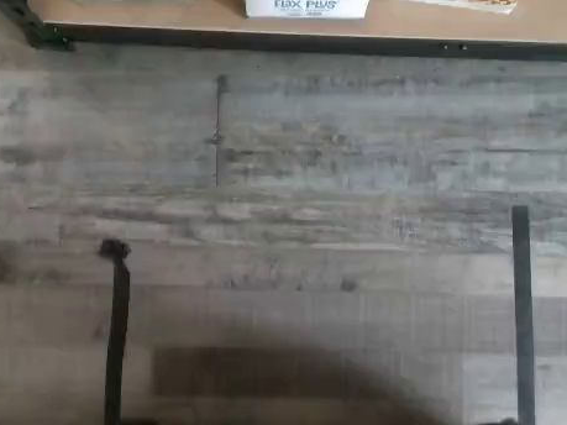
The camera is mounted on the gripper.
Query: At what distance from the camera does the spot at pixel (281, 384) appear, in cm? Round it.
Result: 85 centimeters
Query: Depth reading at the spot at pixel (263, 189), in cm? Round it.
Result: 86 centimeters
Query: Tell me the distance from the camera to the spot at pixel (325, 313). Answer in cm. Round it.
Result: 85 centimeters
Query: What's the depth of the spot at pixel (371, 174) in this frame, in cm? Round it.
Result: 86 centimeters
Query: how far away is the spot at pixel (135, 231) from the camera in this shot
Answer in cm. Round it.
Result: 86 centimeters
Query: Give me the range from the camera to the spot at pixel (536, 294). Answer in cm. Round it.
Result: 86 centimeters
